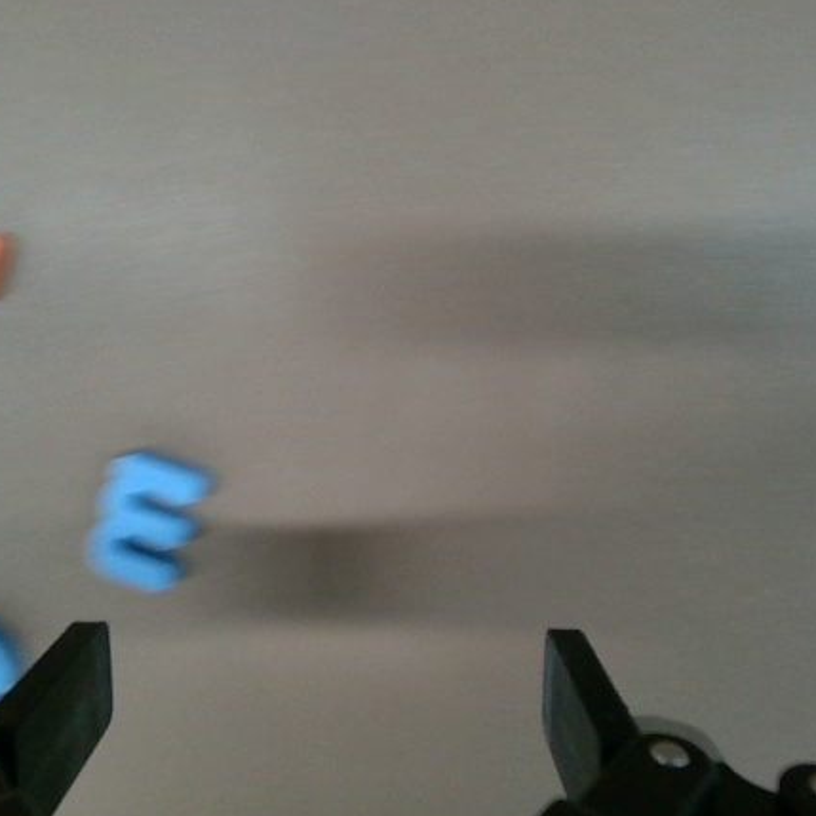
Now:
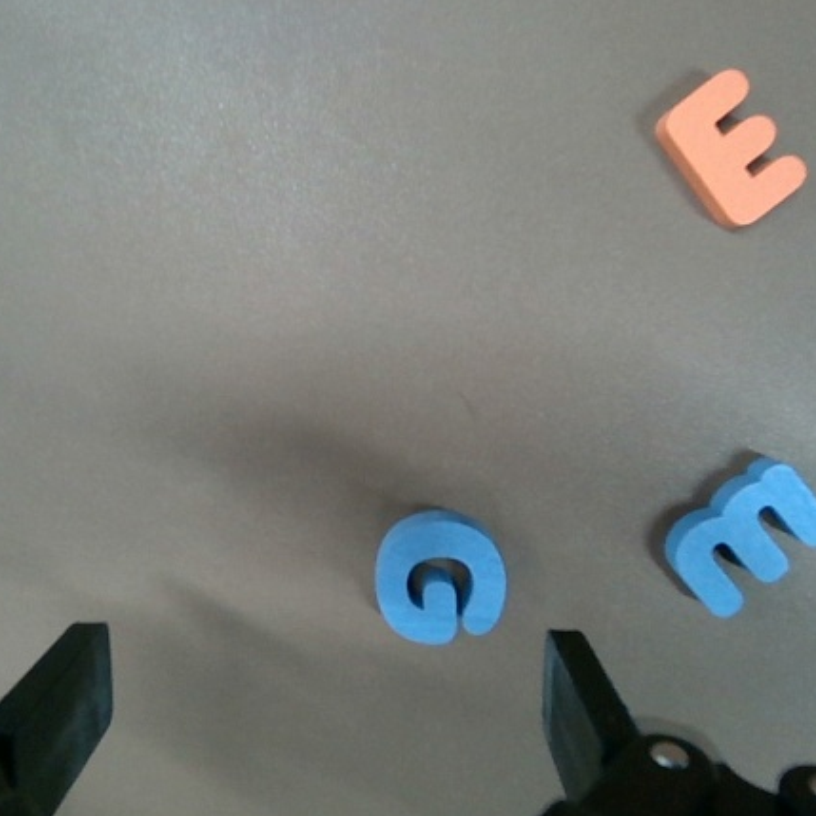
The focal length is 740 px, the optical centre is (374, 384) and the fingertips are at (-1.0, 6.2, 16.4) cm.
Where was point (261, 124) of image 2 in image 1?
out of view
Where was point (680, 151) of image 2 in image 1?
out of view
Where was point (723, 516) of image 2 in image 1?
[113, 517]
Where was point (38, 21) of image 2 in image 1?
out of view
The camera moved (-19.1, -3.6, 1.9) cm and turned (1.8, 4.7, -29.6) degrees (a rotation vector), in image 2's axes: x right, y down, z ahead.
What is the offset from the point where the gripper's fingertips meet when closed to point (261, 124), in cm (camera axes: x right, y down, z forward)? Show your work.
In image 1: out of view, so can't triangulate
Depth ≈ 17.1 cm
Right of the camera = (x - centre x) × depth / focal length = (261 - 374) × 17.1 / 740 = -2.6 cm
Down from the camera = (y - centre y) × depth / focal length = (124 - 384) × 17.1 / 740 = -6.0 cm
Offset = (right, down, depth) - fingertips = (-2.6, -6.0, 17.1) - (-1.0, 6.2, 16.4) = (-1.6, -12.2, 0.7) cm
Between the fingers? no
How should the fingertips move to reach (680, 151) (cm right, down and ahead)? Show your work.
In image 1: out of view, so can't triangulate
Depth ≈ 16.5 cm
Right of the camera = (x - centre x) × depth / focal length = (680 - 374) × 16.5 / 740 = 6.8 cm
Down from the camera = (y - centre y) × depth / focal length = (151 - 384) × 16.5 / 740 = -5.2 cm
Offset = (right, down, depth) - fingertips = (6.8, -5.2, 16.5) - (-1.0, 6.2, 16.4) = (7.8, -11.4, 0.1) cm
Between the fingers? no
